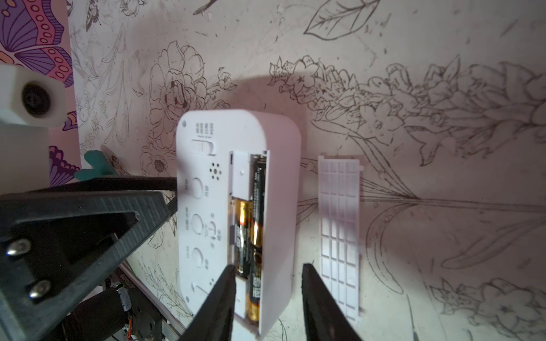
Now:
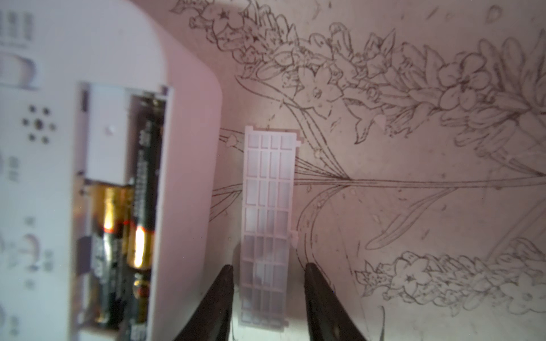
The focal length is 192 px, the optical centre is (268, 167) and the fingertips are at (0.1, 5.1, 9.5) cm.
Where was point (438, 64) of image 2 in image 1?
[525, 78]
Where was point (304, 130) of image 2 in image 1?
[368, 155]
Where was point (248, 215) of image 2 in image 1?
[324, 222]
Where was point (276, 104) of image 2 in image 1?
[342, 137]
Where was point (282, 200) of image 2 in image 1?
[349, 213]
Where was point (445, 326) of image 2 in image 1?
out of view
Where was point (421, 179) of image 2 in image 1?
[511, 202]
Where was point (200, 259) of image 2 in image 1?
[291, 249]
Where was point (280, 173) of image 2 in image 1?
[347, 191]
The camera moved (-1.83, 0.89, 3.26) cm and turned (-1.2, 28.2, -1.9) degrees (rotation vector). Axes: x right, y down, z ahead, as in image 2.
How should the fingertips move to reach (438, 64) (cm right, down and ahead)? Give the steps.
Same point in image 1: (525, 78)
Lens distortion: small
Without the rotation = (525, 78) rotated by (1.2, -28.2, 1.9) degrees = (360, 109)
Shift in x = 360 − 438 = -78 px
Pixels from centre = 360 − 268 = 92 px
Depth = (focal length × move right − pixels from centre × move ahead) / shift = (192 × (-1.83) − 92 × 3.26) / (-78) = (-351.36 − 299.92) / (-78) = -651.28 / (-78) = 8.3 cm
Right of the camera ≈ 7.5 cm
Down from the camera ≈ -4.2 cm
From the fingertips = (right, down, depth) − fingertips = (7.5, -4.2, 8.3) − (0.1, 5.1, 9.5) = (7.4, -9.3, -1.2) cm
Would the fingertips close on that exact spot? no
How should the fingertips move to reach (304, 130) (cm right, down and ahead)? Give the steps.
Same point in image 1: (368, 155)
Lens distortion: small
Without the rotation = (368, 155) rotated by (1.2, -28.2, 1.9) degrees = (266, 154)
Shift in x = 266 − 304 = -38 px
Pixels from centre = 266 − 268 = -2 px
Depth = (focal length × move right − pixels from centre × move ahead) / shift = (192 × (-1.83) − (-2) × 3.26) / (-38) = (-351.36 − (-6.52)) / (-38) = -344.84 / (-38) = 9.1 cm
Right of the camera = (x − centre x) × depth / focal length = (304 − 268) × 9.1 / 192 = 1.7 cm
Down from the camera = (y − centre y) × depth / focal length = (130 − 167) × 9.1 / 192 = -1.8 cm
From the fingertips = (right, down, depth) − fingertips = (1.7, -1.8, 9.1) − (0.1, 5.1, 9.5) = (1.6, -6.9, -0.4) cm
Would the fingertips close on that exact spot? no
